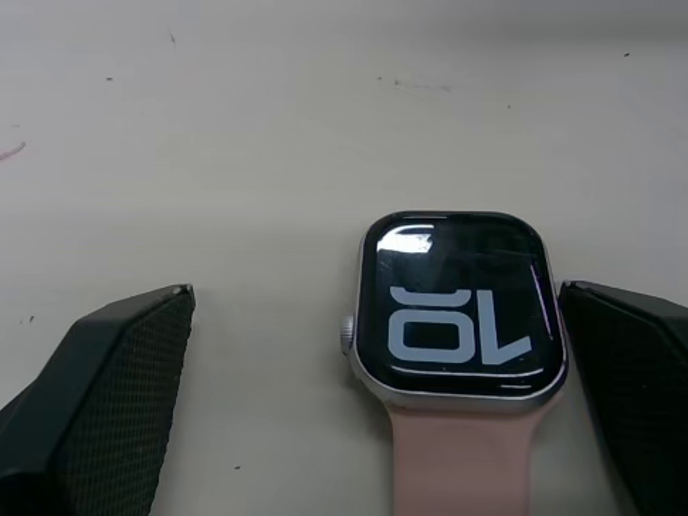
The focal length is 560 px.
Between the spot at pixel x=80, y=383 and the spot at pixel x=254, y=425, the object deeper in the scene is the spot at pixel x=254, y=425.
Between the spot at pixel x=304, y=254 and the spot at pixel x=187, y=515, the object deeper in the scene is the spot at pixel x=304, y=254.
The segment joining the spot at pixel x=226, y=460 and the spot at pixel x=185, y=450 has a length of 8 mm.
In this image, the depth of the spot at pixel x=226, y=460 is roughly 94 mm.
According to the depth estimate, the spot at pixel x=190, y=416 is 99 mm from the camera.
